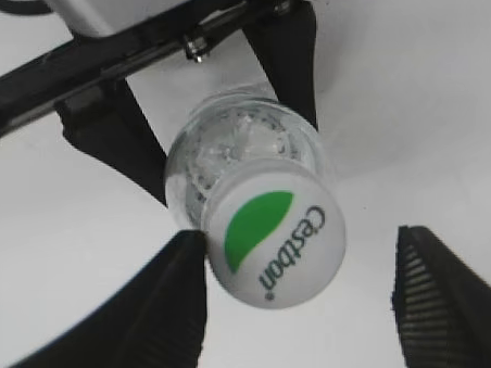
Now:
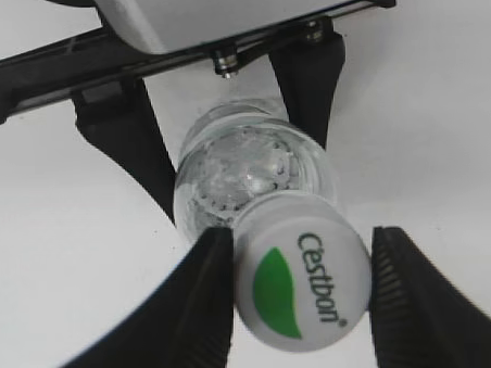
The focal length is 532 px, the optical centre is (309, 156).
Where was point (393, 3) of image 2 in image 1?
out of view
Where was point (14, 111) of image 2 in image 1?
[5, 131]
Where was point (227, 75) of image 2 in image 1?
[199, 58]
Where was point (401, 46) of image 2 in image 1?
[381, 8]
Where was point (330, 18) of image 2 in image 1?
out of view
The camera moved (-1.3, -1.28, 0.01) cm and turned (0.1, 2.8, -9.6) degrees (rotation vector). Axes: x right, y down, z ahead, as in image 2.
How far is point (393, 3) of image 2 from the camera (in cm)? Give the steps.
Same point in image 1: out of view, so can't triangulate
Estimated depth ≈ 21.8 cm
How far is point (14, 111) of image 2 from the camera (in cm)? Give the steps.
Same point in image 1: (5, 131)
Lens distortion: small
Corrected for the turn = (5, 131) rotated by (-0.1, -2.8, 9.6) degrees = (-22, 77)
Shift in x = -22 − 14 = -36 px
Pixels from centre = -22 − 309 = -331 px
Depth = (focal length × move right − pixels from centre × move ahead) ÷ shift = (532 × (-1.3) − (-331) × 0.01) ÷ (-36) = (-691.6 − (-3.31)) ÷ (-36) = -688.29 ÷ (-36) = 19.1 cm
